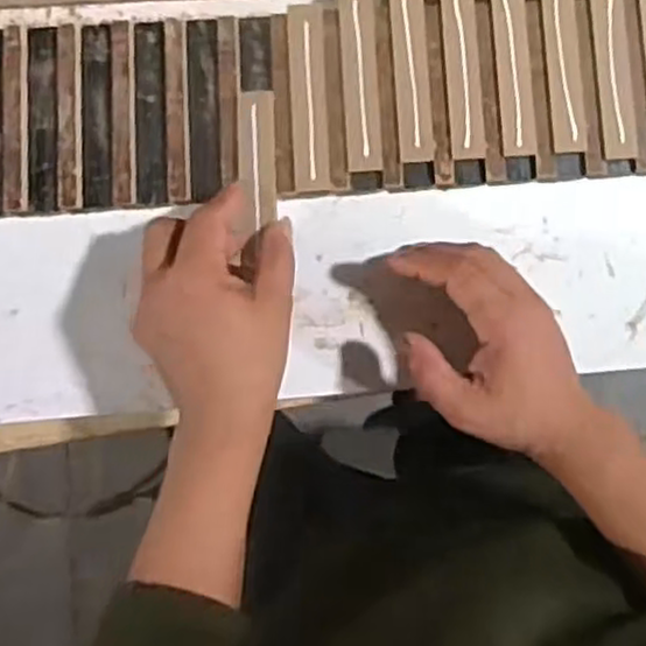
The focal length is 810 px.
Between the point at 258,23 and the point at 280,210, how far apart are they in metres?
0.12

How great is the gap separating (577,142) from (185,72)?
0.788ft

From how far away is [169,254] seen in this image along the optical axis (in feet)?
1.43

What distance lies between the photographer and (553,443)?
0.44 metres

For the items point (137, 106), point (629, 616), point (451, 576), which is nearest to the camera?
point (629, 616)

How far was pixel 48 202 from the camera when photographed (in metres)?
0.50

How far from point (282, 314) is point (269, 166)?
0.09 m

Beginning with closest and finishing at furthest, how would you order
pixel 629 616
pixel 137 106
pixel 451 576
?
pixel 629 616, pixel 451 576, pixel 137 106

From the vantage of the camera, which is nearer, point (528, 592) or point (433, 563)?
point (528, 592)

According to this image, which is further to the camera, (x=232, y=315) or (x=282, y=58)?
(x=282, y=58)

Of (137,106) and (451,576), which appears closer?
(451,576)

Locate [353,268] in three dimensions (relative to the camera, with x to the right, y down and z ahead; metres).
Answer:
(0.020, -0.035, 0.501)

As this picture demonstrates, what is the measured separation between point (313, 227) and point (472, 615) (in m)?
0.23

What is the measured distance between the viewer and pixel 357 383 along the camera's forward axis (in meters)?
0.50

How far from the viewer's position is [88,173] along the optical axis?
1.631 feet

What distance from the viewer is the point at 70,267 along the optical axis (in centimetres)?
51.4

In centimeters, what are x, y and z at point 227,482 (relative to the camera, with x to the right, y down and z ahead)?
(-4.1, 7.0, 42.1)

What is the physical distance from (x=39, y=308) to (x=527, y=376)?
11.35 inches

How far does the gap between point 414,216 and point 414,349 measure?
0.302ft

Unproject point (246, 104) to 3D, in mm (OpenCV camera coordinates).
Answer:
(-45, -132, 480)

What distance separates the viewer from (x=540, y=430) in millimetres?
440

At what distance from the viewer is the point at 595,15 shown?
0.45 meters

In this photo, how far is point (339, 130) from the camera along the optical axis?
473 mm
